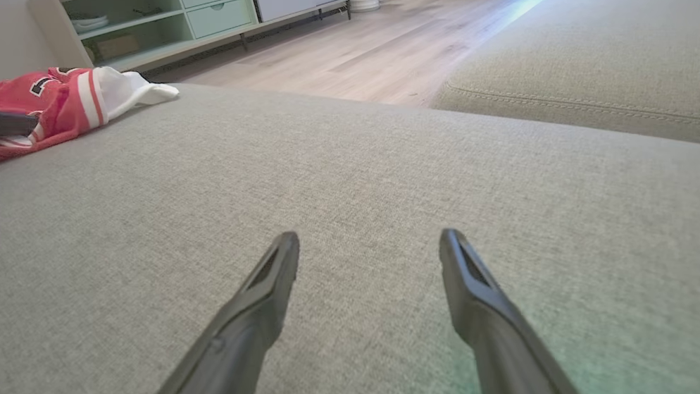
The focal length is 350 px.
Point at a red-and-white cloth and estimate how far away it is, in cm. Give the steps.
Position in the image: (77, 98)
Edges: (20, 76), (46, 147)
Apparent size = √((46 − 20)² + (147 − 76)²) = 76 px
Actual size ≈ 6.7 cm
Distance from the camera = focal length × actual size ÷ apparent size = 350 × 6.7 ÷ 76 = 30.9 cm
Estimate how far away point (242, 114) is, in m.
0.300
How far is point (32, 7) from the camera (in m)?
1.545
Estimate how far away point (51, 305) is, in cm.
13.9
